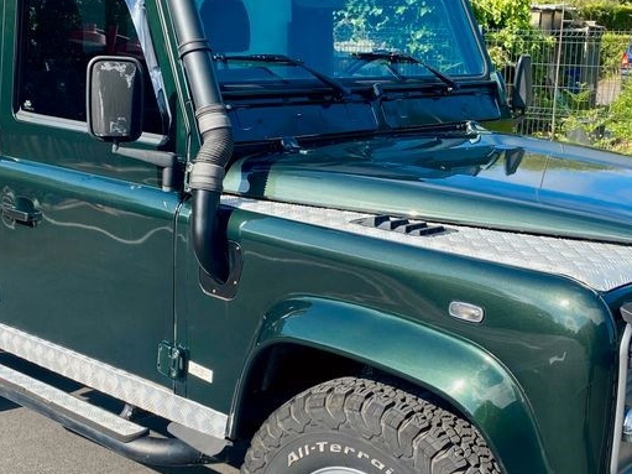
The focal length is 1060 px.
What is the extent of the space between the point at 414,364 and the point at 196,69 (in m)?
1.15

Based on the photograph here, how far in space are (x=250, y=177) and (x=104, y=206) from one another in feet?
1.84

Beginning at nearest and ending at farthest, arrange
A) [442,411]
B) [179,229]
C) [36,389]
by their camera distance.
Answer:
[442,411] < [179,229] < [36,389]

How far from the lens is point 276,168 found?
131 inches

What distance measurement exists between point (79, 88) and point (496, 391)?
1.90 meters

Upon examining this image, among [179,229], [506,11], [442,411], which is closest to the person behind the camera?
[442,411]

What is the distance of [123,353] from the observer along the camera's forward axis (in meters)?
3.61

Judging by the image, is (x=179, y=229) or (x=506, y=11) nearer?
(x=179, y=229)

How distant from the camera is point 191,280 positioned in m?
3.32

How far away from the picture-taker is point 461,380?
2.65 meters

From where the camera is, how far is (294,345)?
122 inches

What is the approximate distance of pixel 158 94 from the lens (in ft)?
11.1

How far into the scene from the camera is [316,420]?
2981 mm

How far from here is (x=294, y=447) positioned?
3.03 m

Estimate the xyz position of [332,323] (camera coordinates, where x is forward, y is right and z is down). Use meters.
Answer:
(2.92, 0.04, 0.24)

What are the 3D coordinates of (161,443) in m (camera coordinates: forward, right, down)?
(3.52, -0.52, 0.69)

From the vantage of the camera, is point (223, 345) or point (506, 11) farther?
point (506, 11)

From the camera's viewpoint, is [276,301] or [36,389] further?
[36,389]

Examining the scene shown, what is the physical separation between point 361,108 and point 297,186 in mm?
701

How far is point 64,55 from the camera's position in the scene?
373cm

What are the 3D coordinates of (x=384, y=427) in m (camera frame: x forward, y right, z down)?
(2.81, 0.18, 0.51)

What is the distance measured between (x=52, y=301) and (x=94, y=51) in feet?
3.00

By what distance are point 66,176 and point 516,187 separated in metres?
1.56
